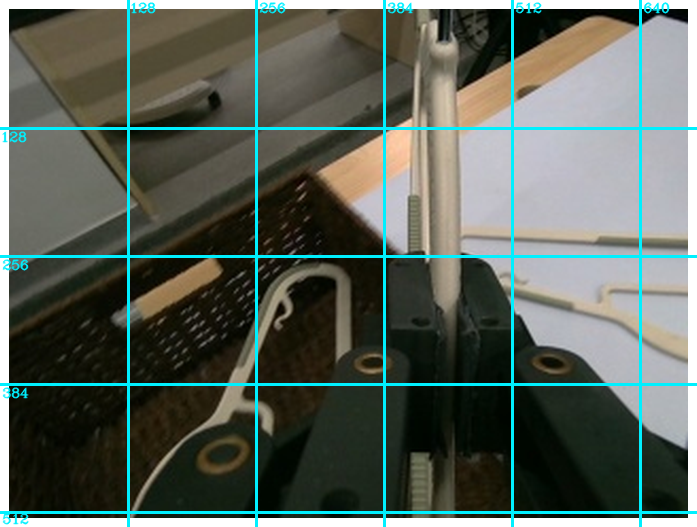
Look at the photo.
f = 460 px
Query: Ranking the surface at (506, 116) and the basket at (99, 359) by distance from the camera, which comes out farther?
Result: The surface at (506, 116)
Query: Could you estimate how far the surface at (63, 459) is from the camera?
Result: About 34.7 cm
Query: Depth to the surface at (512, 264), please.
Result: About 40.1 cm
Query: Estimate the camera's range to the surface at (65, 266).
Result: About 140.6 cm
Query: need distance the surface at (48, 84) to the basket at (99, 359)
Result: About 109.7 cm
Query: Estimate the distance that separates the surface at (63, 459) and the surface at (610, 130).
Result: About 59.6 cm
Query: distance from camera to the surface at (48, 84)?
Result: About 115.3 cm
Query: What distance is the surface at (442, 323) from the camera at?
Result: About 8.8 cm
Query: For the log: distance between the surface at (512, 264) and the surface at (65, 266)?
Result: About 139.6 cm
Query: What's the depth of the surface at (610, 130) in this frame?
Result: About 49.1 cm
